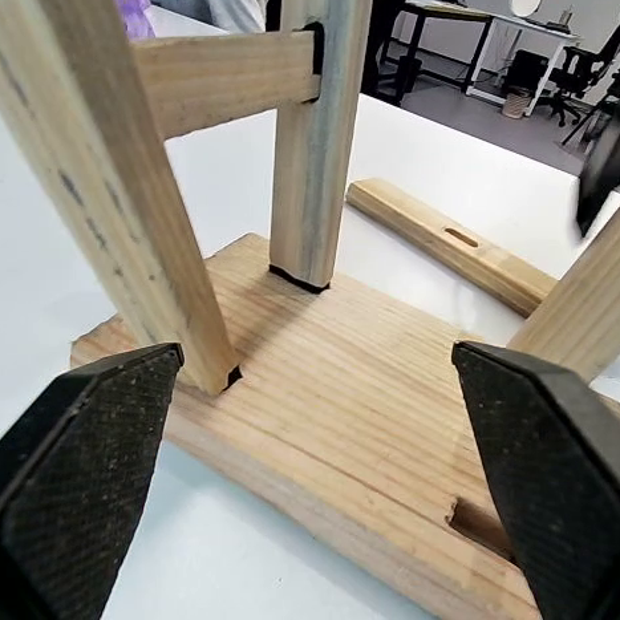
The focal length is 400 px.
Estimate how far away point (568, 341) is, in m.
0.199
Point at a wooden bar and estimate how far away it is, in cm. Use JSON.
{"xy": [44, 43], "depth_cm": 8.0}
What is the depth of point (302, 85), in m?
0.170
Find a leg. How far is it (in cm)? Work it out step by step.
Position in the image: (315, 129)
Edges: (277, 128), (350, 136)
Size in pixels = √((350 - 277)² + (136 - 128)²) = 73 px
True size ≈ 3.7 cm
Depth = focal length · true size / size in pixels = 400 · 3.7 / 73 = 20.3 cm
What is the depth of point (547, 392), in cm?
6.5
